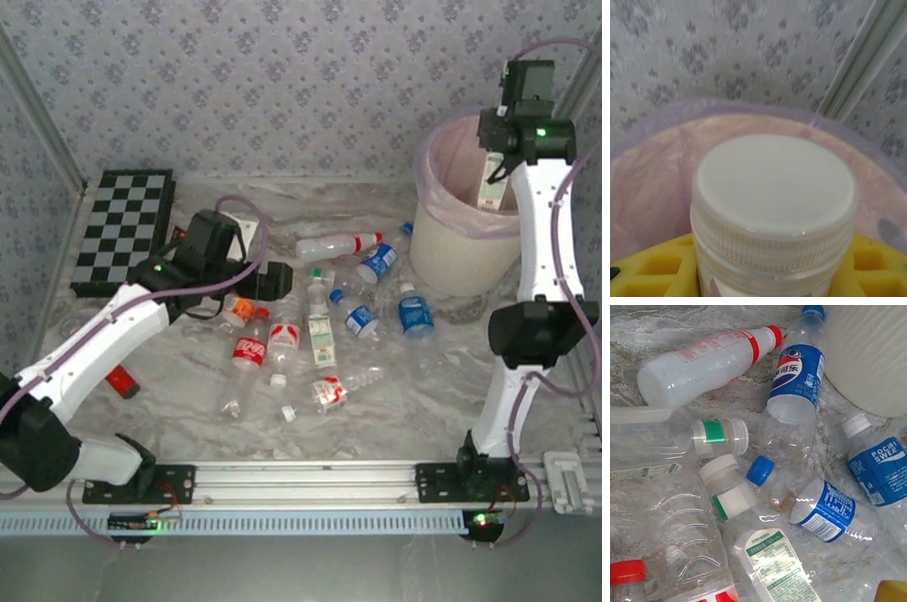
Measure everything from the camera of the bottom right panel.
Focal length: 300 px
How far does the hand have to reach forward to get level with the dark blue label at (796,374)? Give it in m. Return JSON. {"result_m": 0.291}
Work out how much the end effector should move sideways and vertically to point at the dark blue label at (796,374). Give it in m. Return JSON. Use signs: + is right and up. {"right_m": 0.081, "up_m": 0.043}
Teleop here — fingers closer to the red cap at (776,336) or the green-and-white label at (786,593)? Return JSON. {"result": "green-and-white label"}
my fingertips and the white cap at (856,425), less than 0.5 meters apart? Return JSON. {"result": true}
